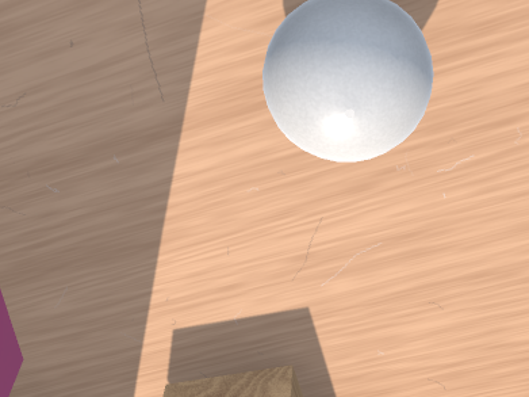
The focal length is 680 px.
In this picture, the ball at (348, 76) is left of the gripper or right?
right
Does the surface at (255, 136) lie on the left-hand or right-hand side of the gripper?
left
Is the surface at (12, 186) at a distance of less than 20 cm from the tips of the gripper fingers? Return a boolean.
true
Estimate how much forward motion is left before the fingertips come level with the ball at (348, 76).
roughly 5.6 cm
